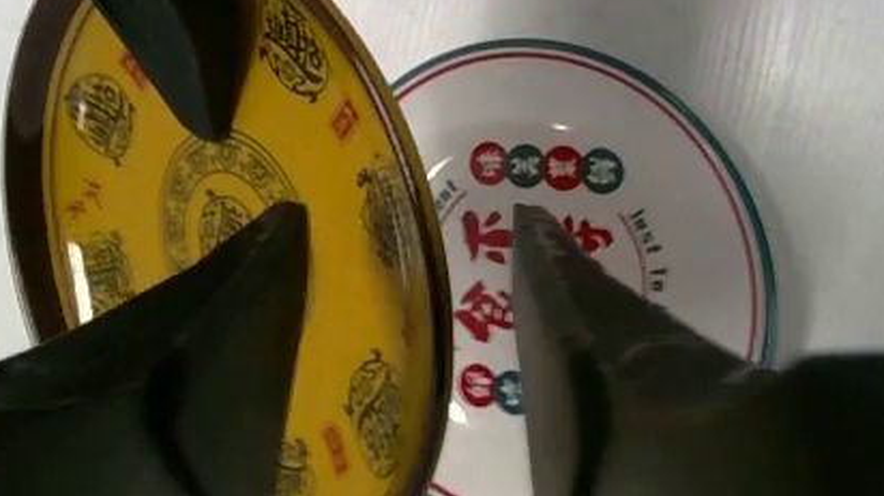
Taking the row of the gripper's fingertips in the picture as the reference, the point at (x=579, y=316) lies below it.
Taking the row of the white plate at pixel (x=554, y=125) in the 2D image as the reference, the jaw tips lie below it.
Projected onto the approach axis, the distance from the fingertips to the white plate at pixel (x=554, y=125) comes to 13.9 cm.
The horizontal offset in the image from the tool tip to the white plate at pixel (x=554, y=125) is 5.3 cm to the right.
